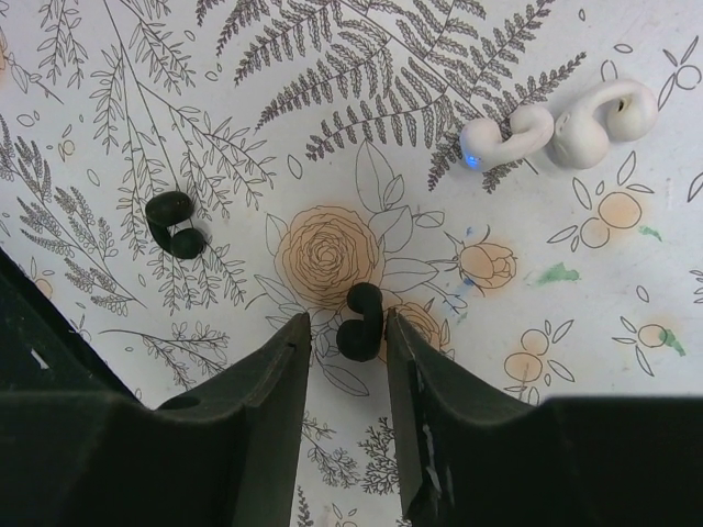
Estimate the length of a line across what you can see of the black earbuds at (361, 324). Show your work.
Real size ≈ 3.0 cm
Edge pixels: (354, 360), (369, 284)
Size in pixels = √((369 - 354)² + (360 - 284)²) = 77 px
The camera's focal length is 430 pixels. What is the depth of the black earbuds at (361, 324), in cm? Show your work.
Distance = focal length · real size / size in pixels = 430 · 3.0 / 77 = 16.8 cm
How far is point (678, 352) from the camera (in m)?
0.140
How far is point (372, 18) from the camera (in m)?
0.143
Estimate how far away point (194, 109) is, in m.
0.163
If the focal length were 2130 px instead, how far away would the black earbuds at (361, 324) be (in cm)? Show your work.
Distance = focal length · real size / size in pixels = 2130 · 3.0 / 77 = 83.0 cm
